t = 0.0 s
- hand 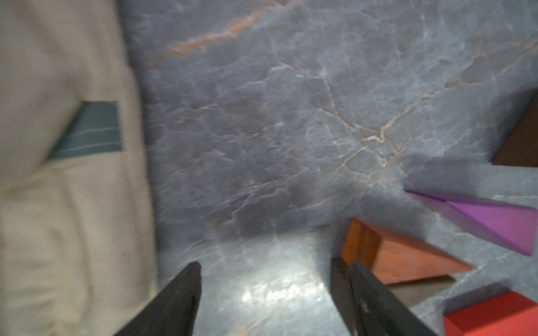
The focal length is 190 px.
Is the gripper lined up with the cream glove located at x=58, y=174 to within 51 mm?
No
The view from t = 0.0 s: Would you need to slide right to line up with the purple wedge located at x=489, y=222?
Yes
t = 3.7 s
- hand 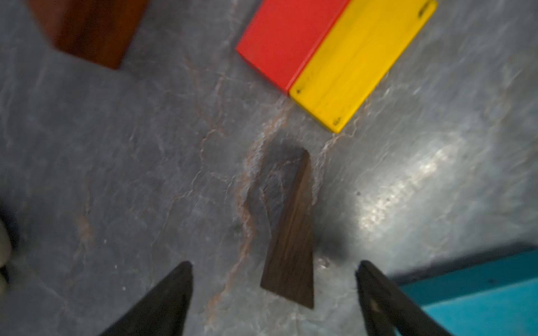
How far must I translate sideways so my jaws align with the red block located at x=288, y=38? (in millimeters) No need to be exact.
7 to the right
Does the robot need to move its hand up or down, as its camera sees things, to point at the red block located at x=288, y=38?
up
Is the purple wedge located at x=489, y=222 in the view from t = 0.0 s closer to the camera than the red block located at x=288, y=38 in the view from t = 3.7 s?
No
